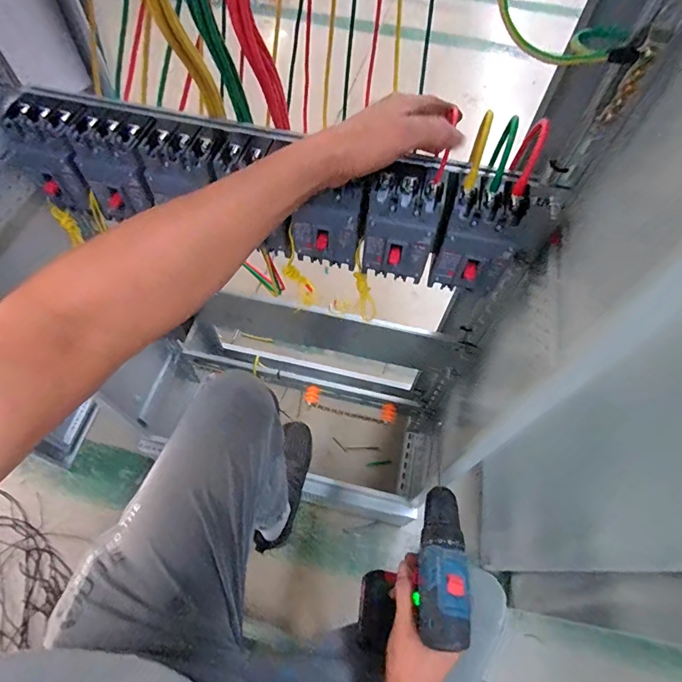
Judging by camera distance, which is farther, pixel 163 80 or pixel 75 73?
pixel 75 73

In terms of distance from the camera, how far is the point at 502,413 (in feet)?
3.316

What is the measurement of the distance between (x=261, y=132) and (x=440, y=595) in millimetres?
518

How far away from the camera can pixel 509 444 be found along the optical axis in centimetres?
98.8

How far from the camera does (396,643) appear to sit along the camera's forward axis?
432 mm

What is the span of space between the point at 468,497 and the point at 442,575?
2.509 feet

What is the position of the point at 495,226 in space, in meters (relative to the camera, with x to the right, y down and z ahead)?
(0.157, -0.117, 0.424)

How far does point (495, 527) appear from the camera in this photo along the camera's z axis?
1064mm

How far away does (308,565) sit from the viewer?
1.109 meters

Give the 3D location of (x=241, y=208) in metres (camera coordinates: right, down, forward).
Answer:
(-0.080, -0.105, 0.332)

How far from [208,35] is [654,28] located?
0.358m

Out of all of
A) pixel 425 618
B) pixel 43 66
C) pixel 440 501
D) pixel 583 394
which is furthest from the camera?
pixel 583 394

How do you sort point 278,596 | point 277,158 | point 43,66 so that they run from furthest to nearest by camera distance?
point 278,596 > point 43,66 > point 277,158

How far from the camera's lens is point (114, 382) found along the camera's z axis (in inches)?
47.13

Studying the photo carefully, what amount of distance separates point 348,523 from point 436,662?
28.94 inches

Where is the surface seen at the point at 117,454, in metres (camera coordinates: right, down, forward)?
(-0.646, 0.328, 1.203)

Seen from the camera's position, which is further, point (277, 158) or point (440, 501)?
point (440, 501)

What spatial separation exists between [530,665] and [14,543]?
132.9cm

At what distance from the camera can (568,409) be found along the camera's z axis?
837mm

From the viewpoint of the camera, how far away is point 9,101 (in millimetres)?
484

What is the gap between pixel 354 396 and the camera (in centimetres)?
104.5

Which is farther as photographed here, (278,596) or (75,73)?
(278,596)

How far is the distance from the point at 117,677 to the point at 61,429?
101.9cm
